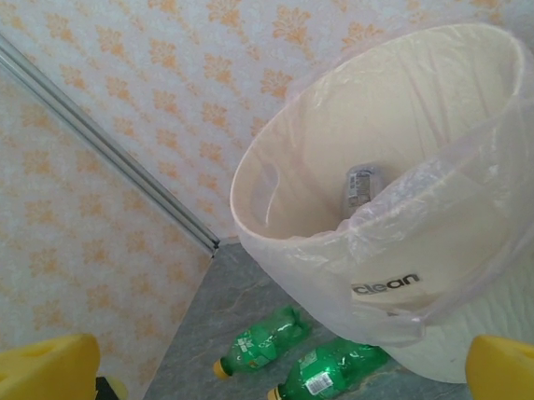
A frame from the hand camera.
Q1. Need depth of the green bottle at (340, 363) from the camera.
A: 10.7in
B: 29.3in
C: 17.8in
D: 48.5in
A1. C

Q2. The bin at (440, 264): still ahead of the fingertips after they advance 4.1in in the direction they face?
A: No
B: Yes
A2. B

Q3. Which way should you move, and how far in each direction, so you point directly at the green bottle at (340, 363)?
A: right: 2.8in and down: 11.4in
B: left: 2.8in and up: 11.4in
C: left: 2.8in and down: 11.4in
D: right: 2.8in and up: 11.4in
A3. A

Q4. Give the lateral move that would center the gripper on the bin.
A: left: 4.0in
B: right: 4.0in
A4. B

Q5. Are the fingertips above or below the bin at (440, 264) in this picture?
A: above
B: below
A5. B

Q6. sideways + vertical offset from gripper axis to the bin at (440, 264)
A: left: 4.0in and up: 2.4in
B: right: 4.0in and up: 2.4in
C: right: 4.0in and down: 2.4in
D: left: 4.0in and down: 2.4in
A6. C

